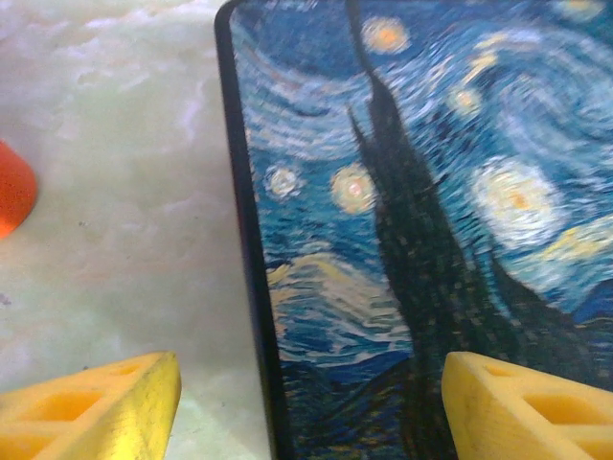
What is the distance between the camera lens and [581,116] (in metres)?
0.134

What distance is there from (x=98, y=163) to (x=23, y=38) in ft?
0.297

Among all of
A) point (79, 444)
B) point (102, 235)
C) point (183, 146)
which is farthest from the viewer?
point (183, 146)

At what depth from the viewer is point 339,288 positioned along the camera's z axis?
102 mm

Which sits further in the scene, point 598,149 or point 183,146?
point 183,146

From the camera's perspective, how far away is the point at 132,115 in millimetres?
204

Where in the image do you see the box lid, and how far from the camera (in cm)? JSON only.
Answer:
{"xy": [431, 192], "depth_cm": 11.6}

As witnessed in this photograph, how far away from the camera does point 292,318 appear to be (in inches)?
3.88

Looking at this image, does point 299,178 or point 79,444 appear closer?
point 79,444

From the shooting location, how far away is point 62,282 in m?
0.172

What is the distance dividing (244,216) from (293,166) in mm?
21

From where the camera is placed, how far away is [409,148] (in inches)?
4.72

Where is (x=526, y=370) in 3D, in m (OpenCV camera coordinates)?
(0.046, 0.030, 0.079)

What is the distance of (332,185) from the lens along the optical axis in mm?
112

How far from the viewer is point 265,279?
0.332ft

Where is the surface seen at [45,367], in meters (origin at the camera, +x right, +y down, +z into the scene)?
(-0.112, 0.059, 0.160)

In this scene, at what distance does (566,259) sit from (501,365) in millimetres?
54

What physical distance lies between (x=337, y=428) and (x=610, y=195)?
11.7cm
